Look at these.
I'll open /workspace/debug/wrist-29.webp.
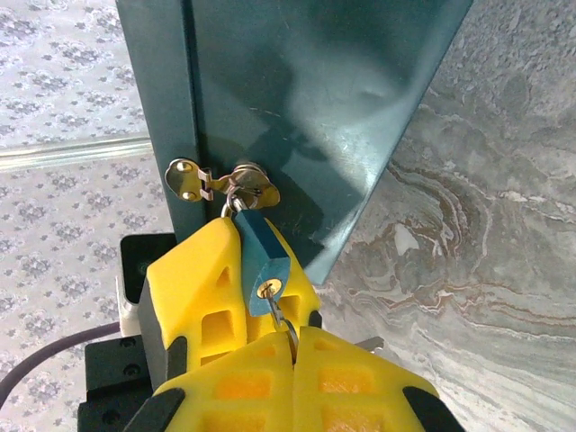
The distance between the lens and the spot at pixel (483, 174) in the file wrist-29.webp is 138 mm.
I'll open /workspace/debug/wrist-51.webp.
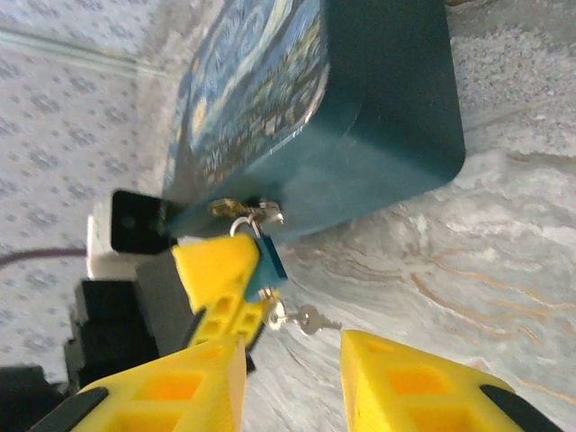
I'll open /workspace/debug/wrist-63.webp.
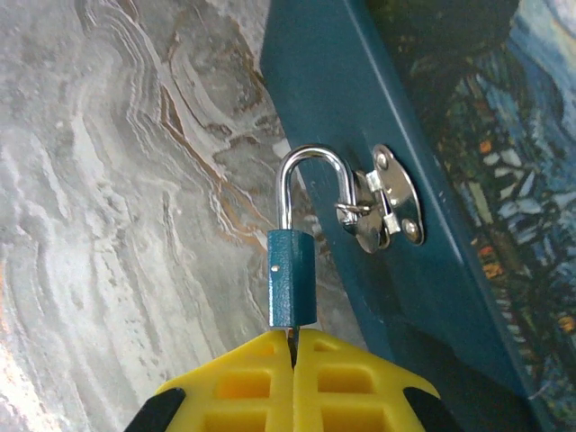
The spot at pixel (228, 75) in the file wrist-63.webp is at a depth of 142 mm.
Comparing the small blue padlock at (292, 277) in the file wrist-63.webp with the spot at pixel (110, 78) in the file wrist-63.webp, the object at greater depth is the spot at pixel (110, 78) in the file wrist-63.webp.
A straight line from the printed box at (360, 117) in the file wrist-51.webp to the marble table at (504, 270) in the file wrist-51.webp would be 96 mm long.
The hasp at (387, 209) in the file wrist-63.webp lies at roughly 79 mm from the camera.
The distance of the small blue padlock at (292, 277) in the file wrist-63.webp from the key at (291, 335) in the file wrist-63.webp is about 15 mm.
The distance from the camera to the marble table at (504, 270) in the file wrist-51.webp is 147 mm.
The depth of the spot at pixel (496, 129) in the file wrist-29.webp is 128 mm.
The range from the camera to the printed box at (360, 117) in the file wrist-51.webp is 107 mm.
